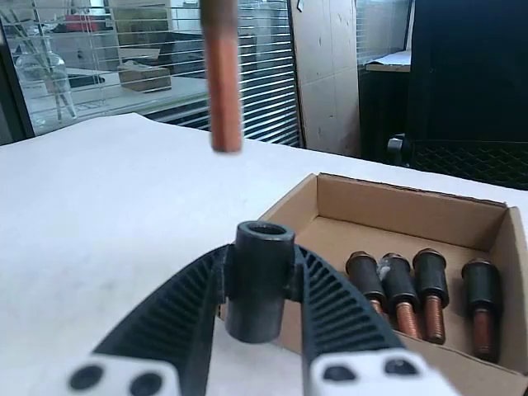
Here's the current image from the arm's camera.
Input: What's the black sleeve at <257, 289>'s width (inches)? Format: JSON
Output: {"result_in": 0.8}
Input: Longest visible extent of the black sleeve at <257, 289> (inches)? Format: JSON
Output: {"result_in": 1.6}
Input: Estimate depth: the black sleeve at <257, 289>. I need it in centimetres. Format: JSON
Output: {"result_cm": 11.8}
